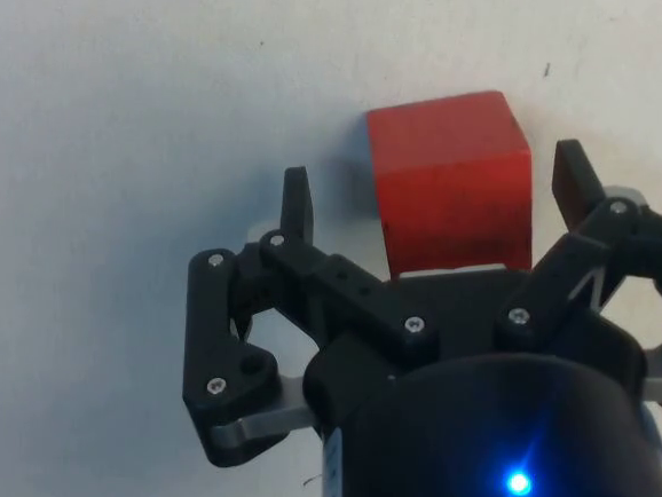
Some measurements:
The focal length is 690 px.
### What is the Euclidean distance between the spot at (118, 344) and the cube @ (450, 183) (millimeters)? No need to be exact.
191 mm

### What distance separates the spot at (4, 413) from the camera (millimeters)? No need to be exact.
359 mm

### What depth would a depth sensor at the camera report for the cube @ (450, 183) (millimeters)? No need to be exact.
218 mm

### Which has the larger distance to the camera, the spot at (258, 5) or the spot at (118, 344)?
the spot at (118, 344)

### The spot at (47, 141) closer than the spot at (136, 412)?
yes

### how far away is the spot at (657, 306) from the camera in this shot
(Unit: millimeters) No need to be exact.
323 mm

